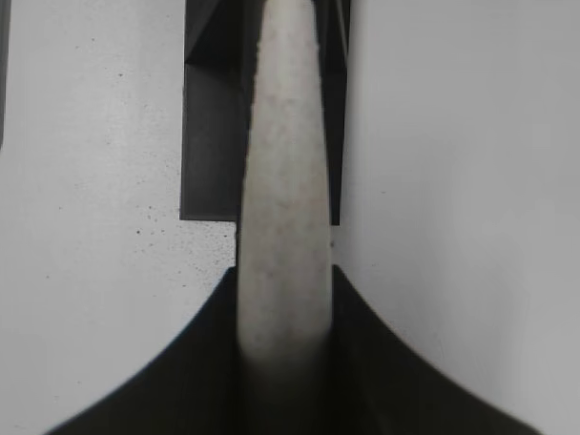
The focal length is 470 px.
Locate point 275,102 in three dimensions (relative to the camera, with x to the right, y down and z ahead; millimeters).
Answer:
(-3, -22, 90)

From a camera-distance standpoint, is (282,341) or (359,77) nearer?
(282,341)

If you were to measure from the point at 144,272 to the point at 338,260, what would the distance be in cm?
9.7

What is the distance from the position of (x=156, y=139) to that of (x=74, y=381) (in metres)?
0.13

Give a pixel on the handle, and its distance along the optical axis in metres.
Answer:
(283, 174), 0.088 metres

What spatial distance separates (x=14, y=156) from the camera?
0.22 meters

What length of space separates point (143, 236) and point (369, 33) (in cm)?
15.1

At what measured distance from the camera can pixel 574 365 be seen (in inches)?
10.22

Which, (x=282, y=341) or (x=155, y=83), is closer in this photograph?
(x=282, y=341)

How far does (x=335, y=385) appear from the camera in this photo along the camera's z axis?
0.287 ft

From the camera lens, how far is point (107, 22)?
0.727 ft

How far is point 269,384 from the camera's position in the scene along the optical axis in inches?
3.37

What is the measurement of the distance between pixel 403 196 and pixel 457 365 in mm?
96

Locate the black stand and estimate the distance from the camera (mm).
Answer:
(207, 134), 227 mm

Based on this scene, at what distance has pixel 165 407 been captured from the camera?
0.211ft

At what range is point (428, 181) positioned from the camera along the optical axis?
0.795ft

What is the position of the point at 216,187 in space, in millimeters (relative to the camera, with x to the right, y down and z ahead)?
(-36, -15, 229)

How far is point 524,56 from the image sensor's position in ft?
0.79

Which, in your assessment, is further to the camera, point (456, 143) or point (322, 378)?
point (456, 143)
